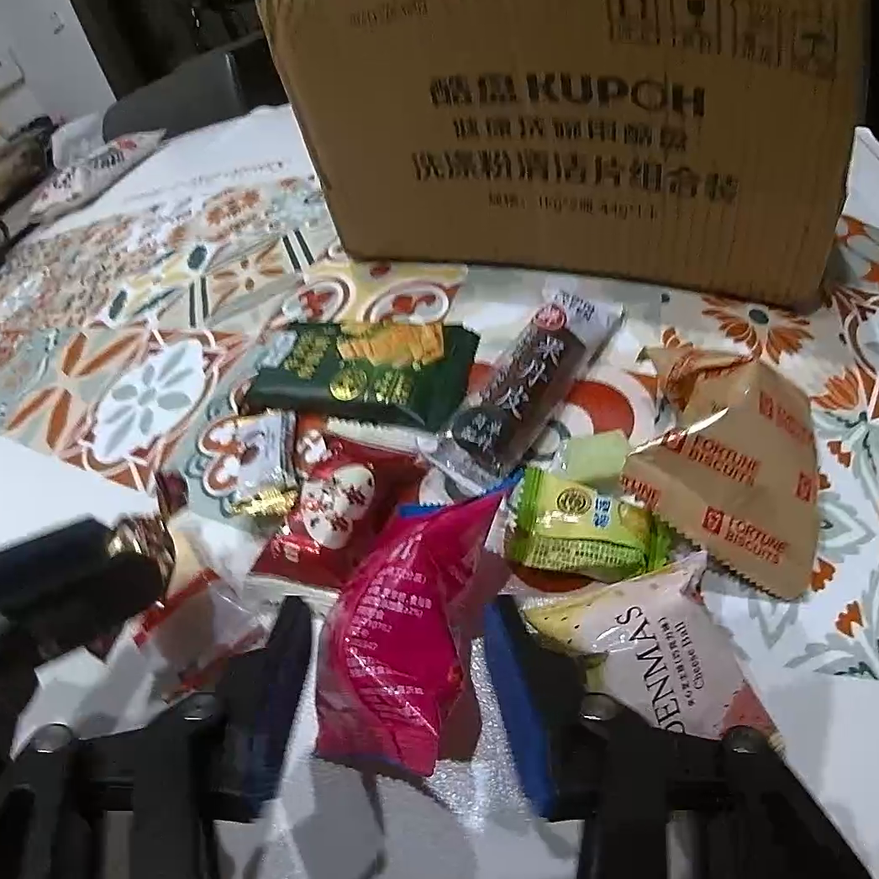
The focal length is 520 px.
From the camera's view, which side of the lime green packet at (569, 526) should you push, left or right, to slide it toward the pink-orange packet at (392, 674)?
A: left B: right
-> B
If fog creeps into the image from the top edge, which of the pink-orange packet at (392, 674) or the lime green packet at (569, 526) is swallowed first?
A: the lime green packet B: the pink-orange packet
-> A
Which is horizontally closer to the right edge of the image, the pink-orange packet at (392, 674) or the lime green packet at (569, 526)?
A: the pink-orange packet B: the lime green packet
-> B
